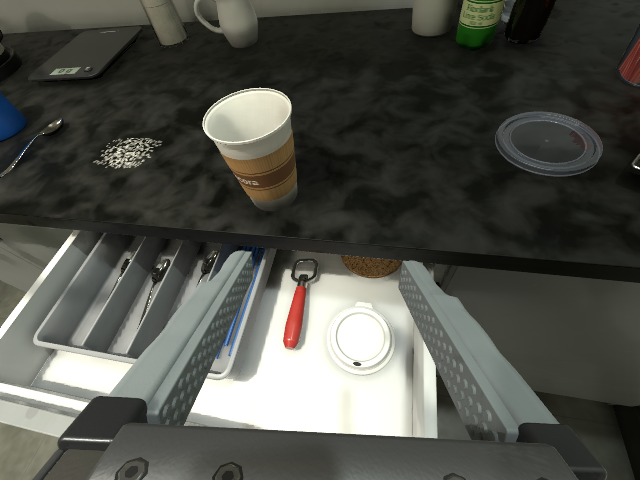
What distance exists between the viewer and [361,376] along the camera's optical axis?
379 mm

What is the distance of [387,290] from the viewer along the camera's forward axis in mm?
439

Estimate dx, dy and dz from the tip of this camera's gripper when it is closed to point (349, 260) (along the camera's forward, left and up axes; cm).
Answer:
(30.0, -4.2, -1.5)

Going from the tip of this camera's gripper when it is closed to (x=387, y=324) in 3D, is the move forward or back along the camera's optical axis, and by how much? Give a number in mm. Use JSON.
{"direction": "forward", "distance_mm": 236}

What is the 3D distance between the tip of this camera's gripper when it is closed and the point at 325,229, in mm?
175

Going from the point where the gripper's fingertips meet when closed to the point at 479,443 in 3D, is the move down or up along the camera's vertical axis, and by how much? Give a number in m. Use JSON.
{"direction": "down", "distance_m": 0.021}

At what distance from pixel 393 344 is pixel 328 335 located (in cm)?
8.5

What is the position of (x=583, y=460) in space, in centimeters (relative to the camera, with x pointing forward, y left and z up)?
(6.3, -5.5, -4.6)

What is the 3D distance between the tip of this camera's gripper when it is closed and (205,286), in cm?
6.6

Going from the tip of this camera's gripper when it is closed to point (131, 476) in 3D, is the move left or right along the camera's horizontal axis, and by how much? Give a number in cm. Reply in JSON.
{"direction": "left", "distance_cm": 3.3}

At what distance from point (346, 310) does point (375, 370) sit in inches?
3.34

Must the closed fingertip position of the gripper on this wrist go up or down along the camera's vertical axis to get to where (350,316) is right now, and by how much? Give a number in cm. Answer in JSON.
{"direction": "down", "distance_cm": 8.7}

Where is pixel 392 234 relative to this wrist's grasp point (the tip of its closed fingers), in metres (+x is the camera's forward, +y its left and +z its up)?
(0.159, -0.074, 0.022)

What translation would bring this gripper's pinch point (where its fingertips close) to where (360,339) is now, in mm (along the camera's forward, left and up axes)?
(225, -49, -112)

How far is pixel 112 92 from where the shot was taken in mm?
581

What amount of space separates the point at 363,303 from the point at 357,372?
0.299 ft

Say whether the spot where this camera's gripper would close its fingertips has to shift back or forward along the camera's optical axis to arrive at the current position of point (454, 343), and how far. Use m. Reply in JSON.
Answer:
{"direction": "back", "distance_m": 0.067}

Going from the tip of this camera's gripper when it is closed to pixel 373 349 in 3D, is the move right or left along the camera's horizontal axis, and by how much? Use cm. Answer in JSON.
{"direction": "right", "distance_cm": 6.4}

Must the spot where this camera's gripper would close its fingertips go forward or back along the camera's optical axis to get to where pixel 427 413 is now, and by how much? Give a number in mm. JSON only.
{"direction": "forward", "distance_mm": 117}

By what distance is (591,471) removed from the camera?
0.062m
